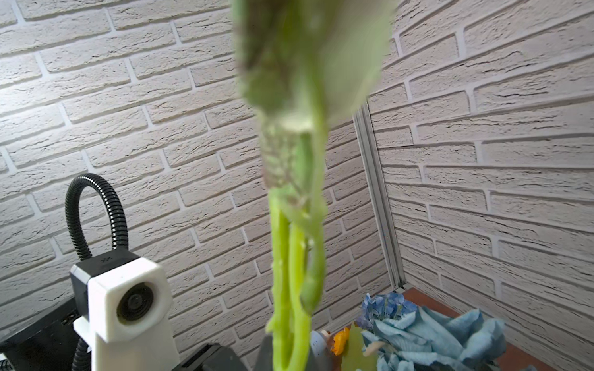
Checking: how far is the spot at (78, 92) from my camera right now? 53.5 centimetres.
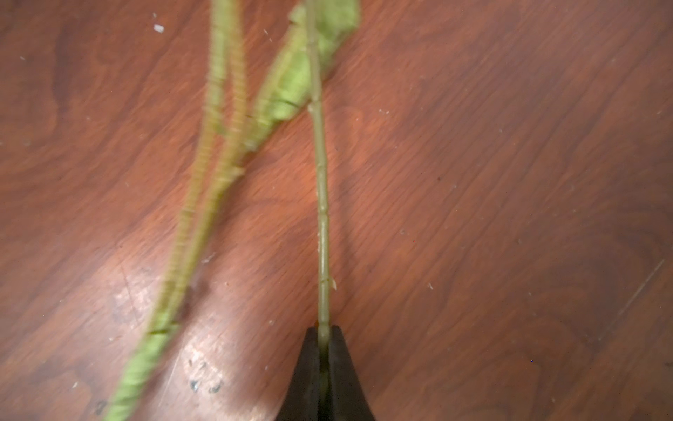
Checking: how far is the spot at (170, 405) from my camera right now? 9.2 centimetres.
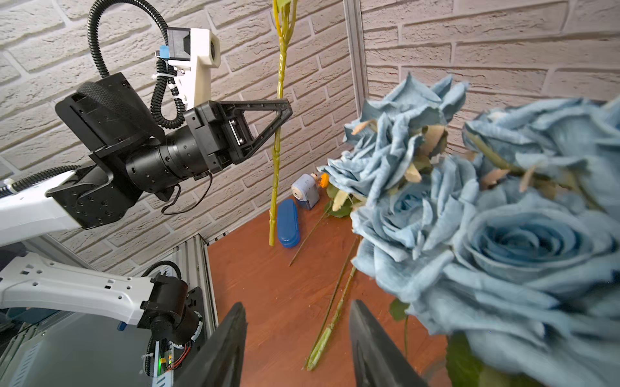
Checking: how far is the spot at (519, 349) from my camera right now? 7.8 centimetres.
